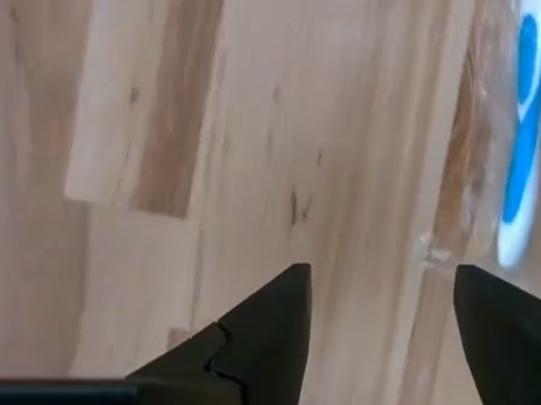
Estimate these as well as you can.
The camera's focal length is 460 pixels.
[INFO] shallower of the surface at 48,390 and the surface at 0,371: The surface at 48,390
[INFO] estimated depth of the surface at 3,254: 17.7 cm
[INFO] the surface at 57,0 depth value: 17.1 cm
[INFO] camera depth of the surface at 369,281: 16.4 cm
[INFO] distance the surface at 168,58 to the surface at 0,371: 12.8 cm
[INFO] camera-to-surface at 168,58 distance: 16.8 cm
